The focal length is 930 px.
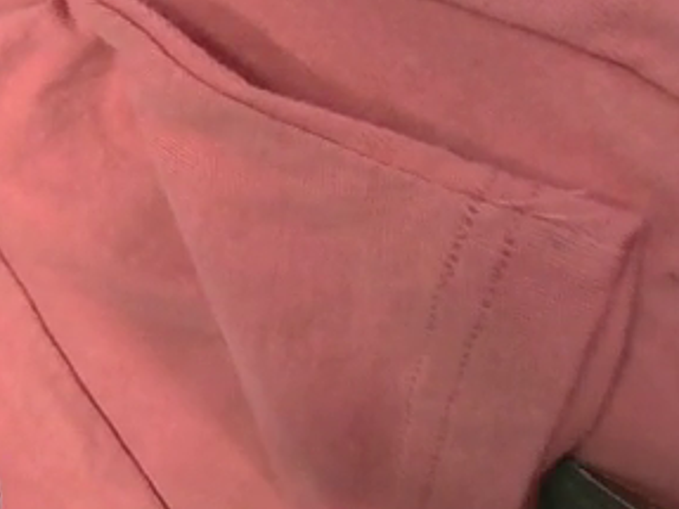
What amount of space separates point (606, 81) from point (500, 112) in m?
0.016

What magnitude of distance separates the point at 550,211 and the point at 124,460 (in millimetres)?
105

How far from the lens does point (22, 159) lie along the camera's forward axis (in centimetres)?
17.8

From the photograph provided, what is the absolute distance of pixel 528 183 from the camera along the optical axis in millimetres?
140

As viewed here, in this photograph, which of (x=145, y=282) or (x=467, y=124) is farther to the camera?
(x=145, y=282)

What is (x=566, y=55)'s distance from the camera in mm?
144

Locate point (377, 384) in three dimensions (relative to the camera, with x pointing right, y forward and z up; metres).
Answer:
(0.006, 0.154, -0.022)

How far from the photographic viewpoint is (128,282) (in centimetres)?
17.7

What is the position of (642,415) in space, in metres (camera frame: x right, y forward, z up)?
(0.046, 0.142, -0.025)

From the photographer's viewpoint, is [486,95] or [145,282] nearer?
[486,95]

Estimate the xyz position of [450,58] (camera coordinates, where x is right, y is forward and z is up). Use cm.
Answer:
(1.7, 14.9, 3.0)

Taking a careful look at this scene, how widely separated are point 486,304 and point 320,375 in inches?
1.23

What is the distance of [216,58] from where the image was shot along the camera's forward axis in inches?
6.26

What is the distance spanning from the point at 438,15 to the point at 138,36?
49 mm

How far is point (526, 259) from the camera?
0.461 feet

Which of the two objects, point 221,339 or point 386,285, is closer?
point 386,285

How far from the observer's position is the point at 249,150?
15.3cm

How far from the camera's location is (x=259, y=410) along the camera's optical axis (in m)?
0.162

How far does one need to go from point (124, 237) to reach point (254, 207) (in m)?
0.034

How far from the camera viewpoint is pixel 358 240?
0.492 feet

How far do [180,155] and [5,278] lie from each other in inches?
2.37
